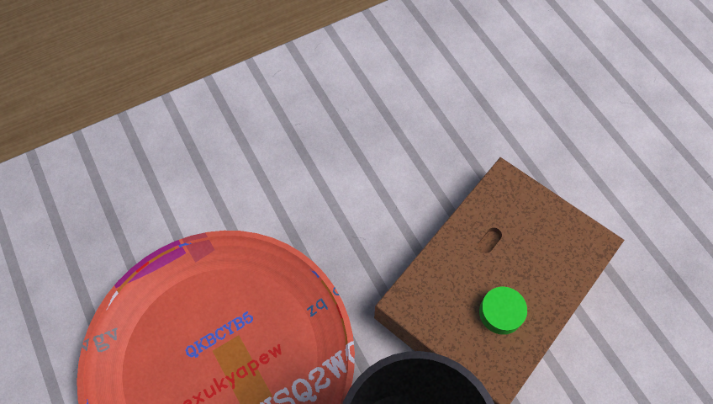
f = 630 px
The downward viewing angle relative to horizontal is 64°.
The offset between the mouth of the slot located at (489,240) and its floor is 0.006 m.
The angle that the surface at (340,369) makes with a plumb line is 58°.
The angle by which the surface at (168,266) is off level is 27°.
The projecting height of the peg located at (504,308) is 0.010 m.
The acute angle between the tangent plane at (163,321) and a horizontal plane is 0°.
